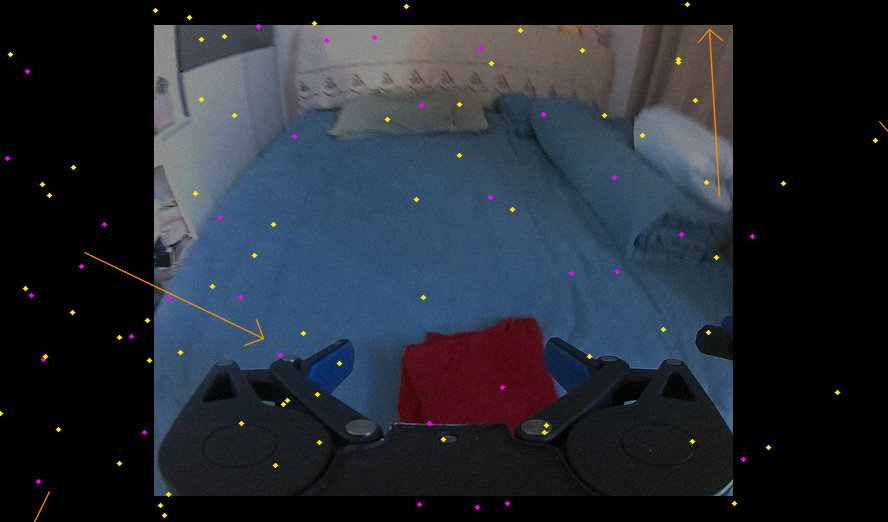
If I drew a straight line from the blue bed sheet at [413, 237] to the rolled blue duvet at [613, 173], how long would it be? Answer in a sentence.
As the crow flies, the blue bed sheet at [413, 237] to the rolled blue duvet at [613, 173] is 0.572 m.
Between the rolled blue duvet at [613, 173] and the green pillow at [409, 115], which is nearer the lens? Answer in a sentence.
Of the green pillow at [409, 115] and the rolled blue duvet at [613, 173], the one in front from the camera's view is the rolled blue duvet.
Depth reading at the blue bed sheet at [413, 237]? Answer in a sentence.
From the lens, the blue bed sheet at [413, 237] is about 0.657 m away.
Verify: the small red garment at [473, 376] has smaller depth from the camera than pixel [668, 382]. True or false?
false
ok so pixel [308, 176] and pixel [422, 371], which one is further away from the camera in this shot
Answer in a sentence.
When pixel [308, 176] and pixel [422, 371] are compared by camera distance, the farther is pixel [308, 176].
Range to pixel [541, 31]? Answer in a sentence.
The depth at pixel [541, 31] is 1.168 m.
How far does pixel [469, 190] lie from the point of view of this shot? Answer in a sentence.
Pixel [469, 190] lies at roughly 0.823 m from the camera.
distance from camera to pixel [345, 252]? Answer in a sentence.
Pixel [345, 252] appears at a camera distance of 0.605 m.
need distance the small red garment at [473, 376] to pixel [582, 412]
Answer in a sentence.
The distance of the small red garment at [473, 376] from pixel [582, 412] is about 0.378 m.
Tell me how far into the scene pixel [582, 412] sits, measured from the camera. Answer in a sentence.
The depth of pixel [582, 412] is 0.062 m.
